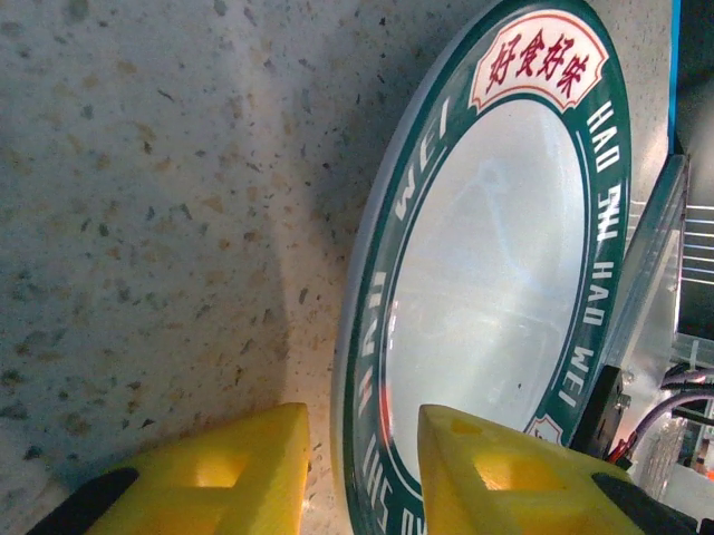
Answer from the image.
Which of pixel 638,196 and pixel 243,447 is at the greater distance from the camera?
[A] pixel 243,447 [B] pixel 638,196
B
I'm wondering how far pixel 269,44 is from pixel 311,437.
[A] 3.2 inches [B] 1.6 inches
A
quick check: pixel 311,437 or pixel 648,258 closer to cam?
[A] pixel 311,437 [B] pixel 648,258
A
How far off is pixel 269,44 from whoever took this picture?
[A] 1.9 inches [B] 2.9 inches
B
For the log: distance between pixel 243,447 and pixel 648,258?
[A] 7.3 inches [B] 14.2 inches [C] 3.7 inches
B
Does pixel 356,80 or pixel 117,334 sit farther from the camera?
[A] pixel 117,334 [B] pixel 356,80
B
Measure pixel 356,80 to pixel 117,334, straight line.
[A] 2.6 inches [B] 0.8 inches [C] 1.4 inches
A
